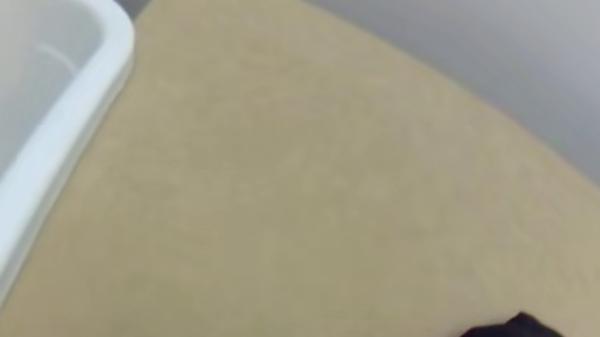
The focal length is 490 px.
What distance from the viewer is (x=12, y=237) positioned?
145mm

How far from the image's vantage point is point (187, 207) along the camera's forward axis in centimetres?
20.3

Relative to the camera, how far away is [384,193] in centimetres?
26.7

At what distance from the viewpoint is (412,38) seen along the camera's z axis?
52.0 centimetres

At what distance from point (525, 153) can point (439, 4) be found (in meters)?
0.19

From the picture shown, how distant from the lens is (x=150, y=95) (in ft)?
0.78

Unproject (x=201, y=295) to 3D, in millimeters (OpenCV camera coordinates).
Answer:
(-37, 48, 179)

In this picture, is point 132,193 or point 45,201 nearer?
point 45,201

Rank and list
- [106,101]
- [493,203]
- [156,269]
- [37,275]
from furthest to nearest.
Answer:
[493,203] → [106,101] → [156,269] → [37,275]

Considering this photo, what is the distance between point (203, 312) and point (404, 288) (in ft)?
0.34

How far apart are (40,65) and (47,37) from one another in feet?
0.07

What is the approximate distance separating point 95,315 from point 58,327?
0.01m

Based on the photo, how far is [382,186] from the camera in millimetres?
271

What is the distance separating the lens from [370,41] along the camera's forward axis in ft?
1.26

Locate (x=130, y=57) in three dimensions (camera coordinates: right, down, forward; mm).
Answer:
(-83, -58, 232)

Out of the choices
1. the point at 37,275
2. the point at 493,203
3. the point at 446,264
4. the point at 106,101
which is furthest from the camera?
the point at 493,203

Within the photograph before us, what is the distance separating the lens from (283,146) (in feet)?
0.83

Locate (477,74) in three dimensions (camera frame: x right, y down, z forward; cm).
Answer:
(20.7, -11.3, 53.5)

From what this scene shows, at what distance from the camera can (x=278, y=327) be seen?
0.608 ft

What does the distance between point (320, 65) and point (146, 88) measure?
128mm

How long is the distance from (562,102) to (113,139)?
0.53 m

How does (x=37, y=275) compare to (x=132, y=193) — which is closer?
(x=37, y=275)

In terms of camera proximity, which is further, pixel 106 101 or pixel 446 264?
pixel 446 264
